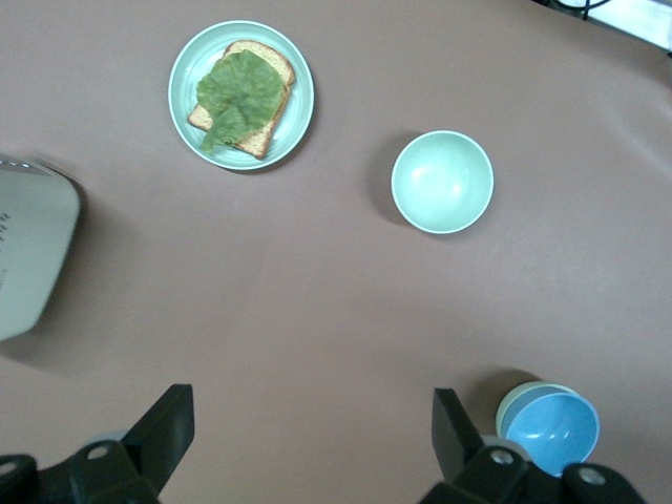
In this picture, how far from the camera is the blue bowl at (550, 432)?
Options: 183.2 centimetres | 60.6 centimetres | 105.4 centimetres | 318.5 centimetres
Answer: 60.6 centimetres
Kindly provide the distance between the blue bowl at (550, 432) and the surface at (326, 124).
Options: 17.6 centimetres | 26.0 centimetres | 38.3 centimetres | 56.5 centimetres
Answer: 56.5 centimetres
Looking at this photo, what's the depth of the green bowl at (510, 404)?
Options: 56.6 centimetres | 100.2 centimetres
Answer: 56.6 centimetres
Depth to the surface at (481, 317), please.
Options: 271.4 centimetres | 60.9 centimetres | 128.5 centimetres
Answer: 60.9 centimetres
For this image, is the surface at (555, 372) less than 200 centimetres away from the camera?
Options: Yes | No
Answer: Yes
